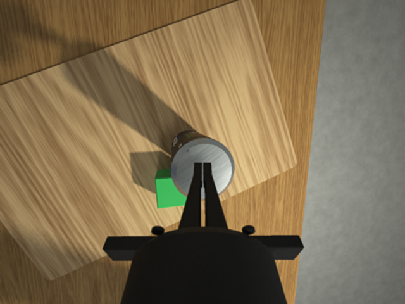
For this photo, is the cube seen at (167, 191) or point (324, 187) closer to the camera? The cube seen at (167, 191).
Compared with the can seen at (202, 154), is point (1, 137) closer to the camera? No.
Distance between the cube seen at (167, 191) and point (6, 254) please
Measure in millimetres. 258mm.
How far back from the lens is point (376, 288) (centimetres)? 131.1cm.
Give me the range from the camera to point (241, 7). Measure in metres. 0.248m.
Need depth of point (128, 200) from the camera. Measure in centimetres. 26.8cm.
